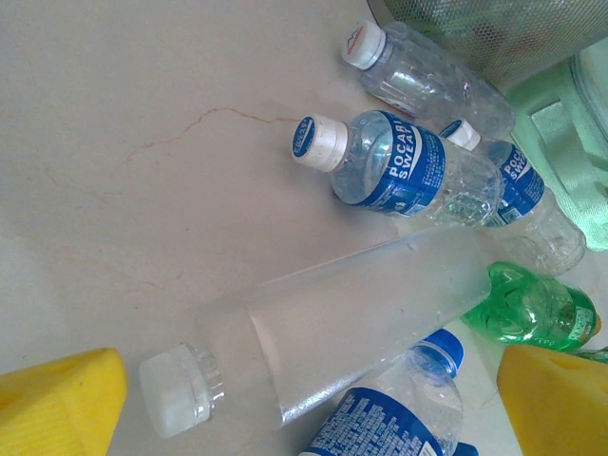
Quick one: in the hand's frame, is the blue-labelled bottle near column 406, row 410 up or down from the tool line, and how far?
8.3 cm down
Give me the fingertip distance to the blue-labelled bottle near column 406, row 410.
around 10.9 cm
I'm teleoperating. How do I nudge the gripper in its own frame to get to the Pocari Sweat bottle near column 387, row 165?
4.5 cm to the right, then 1.1 cm up, then 13.9 cm forward
